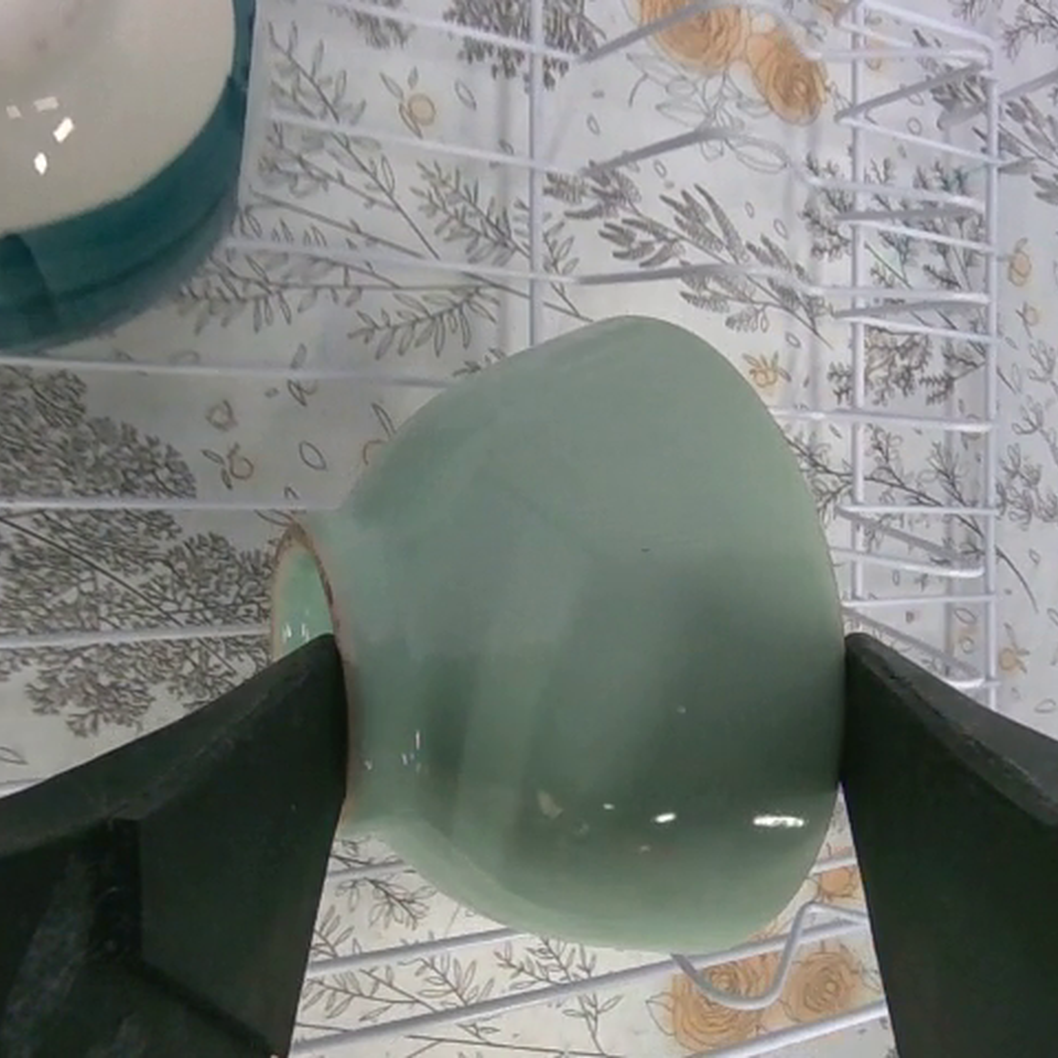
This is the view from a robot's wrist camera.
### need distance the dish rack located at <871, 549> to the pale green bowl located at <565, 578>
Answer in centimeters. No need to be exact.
23 cm

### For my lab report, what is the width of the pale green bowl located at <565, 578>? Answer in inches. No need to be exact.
3 in

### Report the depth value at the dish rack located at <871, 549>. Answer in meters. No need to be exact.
0.33 m

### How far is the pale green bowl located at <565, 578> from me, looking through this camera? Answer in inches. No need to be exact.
5 in

